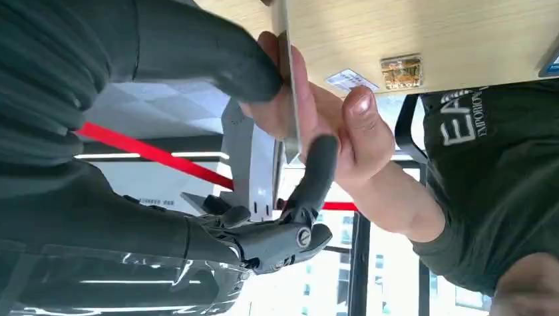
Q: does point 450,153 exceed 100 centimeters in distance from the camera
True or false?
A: False.
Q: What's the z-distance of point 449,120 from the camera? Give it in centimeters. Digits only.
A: 73.4
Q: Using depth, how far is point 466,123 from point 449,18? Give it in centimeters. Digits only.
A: 44.4
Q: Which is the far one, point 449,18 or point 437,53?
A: point 437,53
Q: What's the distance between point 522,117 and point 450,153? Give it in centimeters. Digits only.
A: 16.1
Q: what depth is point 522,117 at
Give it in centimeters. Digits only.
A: 62.9
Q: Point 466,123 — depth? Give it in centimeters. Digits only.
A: 69.7
